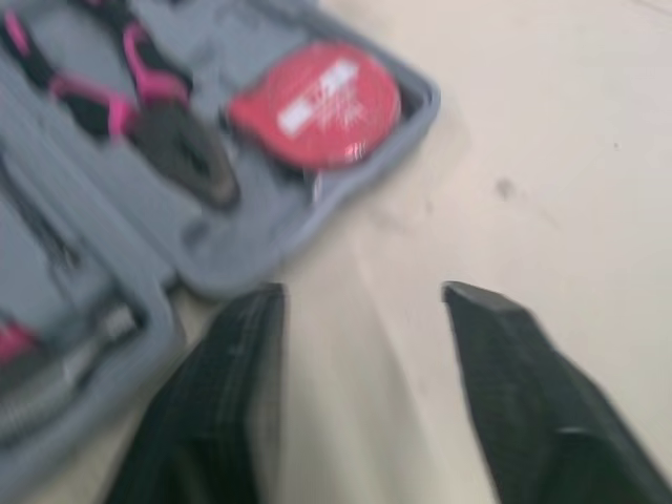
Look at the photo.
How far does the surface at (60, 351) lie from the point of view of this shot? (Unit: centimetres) About 12.7 cm
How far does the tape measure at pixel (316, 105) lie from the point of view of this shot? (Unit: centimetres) About 17.3 cm
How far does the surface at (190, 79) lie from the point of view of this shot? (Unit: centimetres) About 19.5 cm
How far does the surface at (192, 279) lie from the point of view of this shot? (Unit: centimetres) About 14.1 cm
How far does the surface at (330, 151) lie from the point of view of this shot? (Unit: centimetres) About 16.5 cm
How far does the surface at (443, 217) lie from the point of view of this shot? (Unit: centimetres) About 17.5 cm
